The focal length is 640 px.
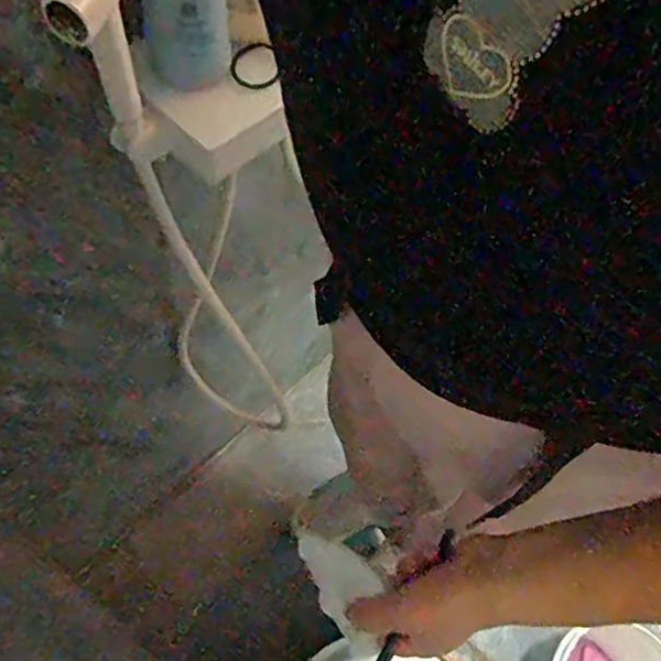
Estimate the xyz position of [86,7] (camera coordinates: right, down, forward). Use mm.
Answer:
(-169, -223, 497)

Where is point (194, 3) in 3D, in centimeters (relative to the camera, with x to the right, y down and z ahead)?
(-11.0, -26.6, 58.0)

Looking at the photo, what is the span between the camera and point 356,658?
3.569 feet

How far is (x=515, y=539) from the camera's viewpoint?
0.40 metres

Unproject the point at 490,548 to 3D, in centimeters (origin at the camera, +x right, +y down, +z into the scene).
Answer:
(10.6, 14.4, 40.6)

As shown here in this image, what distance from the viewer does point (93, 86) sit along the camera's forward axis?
0.57m

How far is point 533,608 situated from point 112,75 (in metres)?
0.53

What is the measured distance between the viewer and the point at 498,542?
40.5cm

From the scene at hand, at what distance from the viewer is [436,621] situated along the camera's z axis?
0.40 metres

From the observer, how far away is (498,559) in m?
0.40

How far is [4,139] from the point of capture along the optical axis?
543 mm

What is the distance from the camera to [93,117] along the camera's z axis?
59.0 centimetres

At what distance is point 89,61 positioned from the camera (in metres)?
0.56
